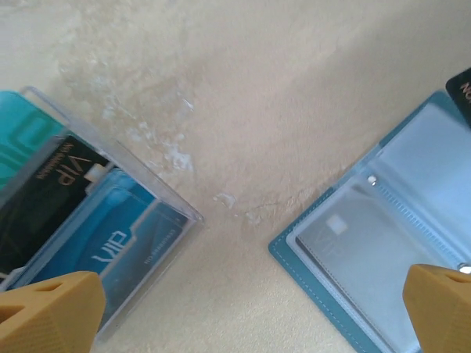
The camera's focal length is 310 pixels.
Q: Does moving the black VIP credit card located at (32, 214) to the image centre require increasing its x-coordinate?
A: Yes
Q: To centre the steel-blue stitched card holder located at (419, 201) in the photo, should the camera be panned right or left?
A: Right
